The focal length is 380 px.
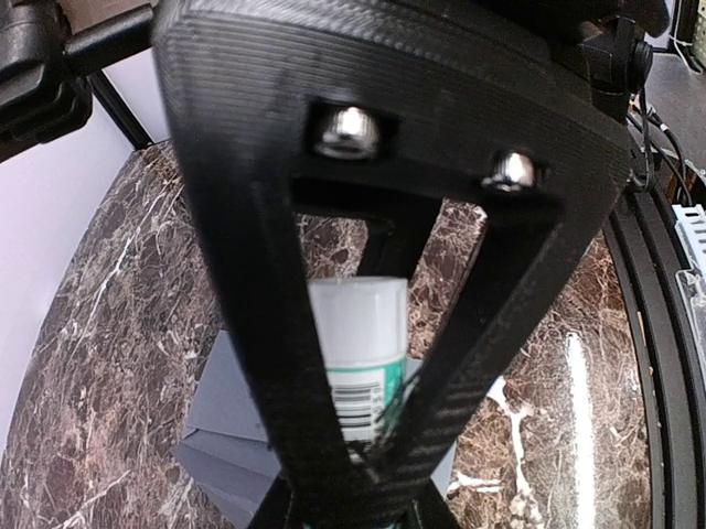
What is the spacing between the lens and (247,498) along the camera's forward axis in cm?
22.5

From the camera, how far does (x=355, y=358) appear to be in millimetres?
63

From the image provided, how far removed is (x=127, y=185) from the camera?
560 millimetres

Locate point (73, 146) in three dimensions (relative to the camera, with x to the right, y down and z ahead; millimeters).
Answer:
(-488, -216, 539)

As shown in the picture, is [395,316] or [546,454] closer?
[395,316]

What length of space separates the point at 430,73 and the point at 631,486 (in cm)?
28.2

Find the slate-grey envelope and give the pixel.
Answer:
(227,423)

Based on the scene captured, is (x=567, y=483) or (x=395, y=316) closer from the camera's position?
(x=395, y=316)

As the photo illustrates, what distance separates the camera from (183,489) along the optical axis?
25.8 centimetres

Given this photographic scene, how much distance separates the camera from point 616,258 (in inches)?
10.28

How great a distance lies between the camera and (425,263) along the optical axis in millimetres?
316

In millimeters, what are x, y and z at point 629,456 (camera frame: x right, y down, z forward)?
(192, 129, 182)

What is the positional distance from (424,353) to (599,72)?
293 millimetres

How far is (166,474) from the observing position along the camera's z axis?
0.270 metres

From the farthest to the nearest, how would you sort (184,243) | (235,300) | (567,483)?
(184,243) → (567,483) → (235,300)

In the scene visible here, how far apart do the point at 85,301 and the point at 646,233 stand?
646 mm

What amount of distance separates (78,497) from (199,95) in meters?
0.438

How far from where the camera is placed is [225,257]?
34 mm
